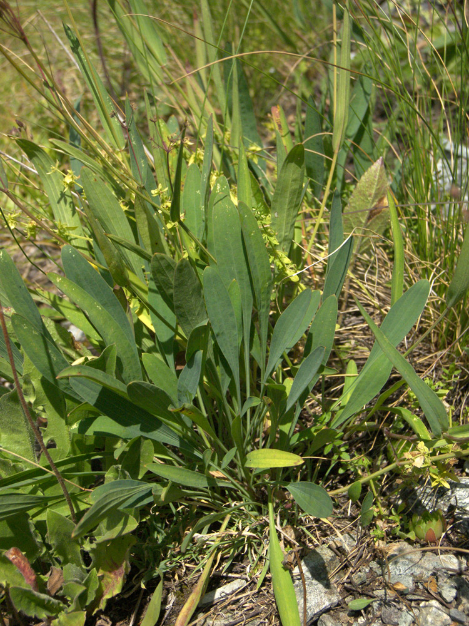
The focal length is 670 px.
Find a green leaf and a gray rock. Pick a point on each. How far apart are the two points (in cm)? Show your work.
Green leaf: at (257, 271), depth ≈ 42.7 cm
Gray rock: at (416, 564), depth ≈ 40.8 cm
Gap across the image ≈ 20.3 cm
Depth gap = 42.7 - 40.8 = 1.9 cm
Total distance = √(gap across the image² + depth gap²) = √(20.3² + 1.9²) = 20.4 cm
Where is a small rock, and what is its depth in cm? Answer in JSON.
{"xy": [317, 582], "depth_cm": 40.9}
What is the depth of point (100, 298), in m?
0.43
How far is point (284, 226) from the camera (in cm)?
47.0
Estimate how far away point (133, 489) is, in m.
0.37
